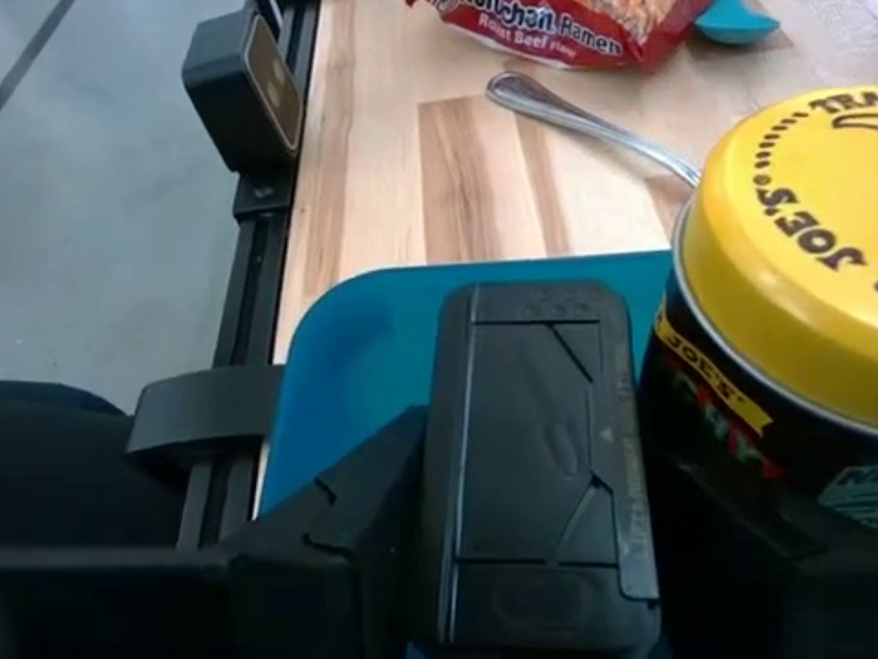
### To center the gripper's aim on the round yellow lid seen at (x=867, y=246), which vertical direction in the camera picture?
up

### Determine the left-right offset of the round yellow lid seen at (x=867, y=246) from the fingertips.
29 millimeters to the right

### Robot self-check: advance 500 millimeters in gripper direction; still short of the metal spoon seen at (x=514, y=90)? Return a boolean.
false

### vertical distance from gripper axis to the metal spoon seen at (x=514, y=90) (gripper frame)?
63 millimeters up

